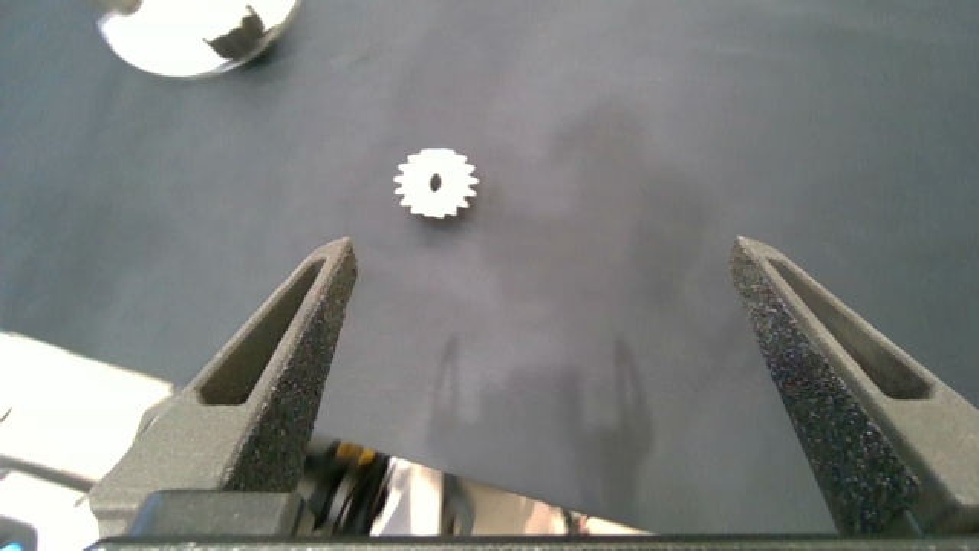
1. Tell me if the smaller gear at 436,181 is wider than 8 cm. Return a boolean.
False
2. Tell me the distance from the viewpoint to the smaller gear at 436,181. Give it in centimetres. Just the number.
29.7
